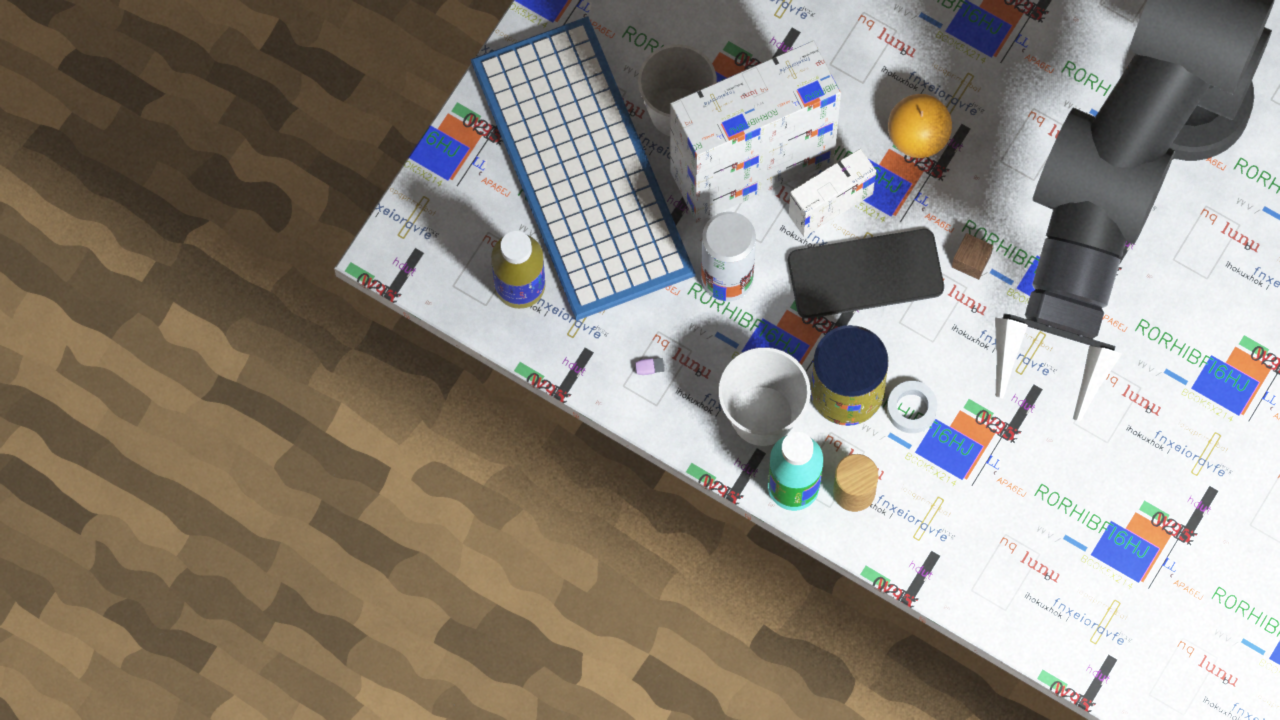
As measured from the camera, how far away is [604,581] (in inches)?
213.19

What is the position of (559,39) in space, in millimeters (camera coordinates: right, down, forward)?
(-83, -330, 4660)

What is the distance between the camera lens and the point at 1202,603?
449.6 centimetres

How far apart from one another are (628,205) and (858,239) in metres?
0.237

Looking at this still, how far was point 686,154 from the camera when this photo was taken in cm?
448.4

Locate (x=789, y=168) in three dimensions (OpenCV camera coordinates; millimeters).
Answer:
(152, -194, 4590)

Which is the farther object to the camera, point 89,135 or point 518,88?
point 89,135

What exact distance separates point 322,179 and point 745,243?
121.0 centimetres

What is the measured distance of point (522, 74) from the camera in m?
4.649

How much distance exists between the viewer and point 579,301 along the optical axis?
180.27 inches

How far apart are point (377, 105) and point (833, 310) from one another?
46.15 inches

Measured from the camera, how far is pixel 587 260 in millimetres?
4589

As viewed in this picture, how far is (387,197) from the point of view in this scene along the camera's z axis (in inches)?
182.20

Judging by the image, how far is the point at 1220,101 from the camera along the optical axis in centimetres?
448.8

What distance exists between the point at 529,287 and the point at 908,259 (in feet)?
1.279

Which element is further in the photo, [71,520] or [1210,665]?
[71,520]
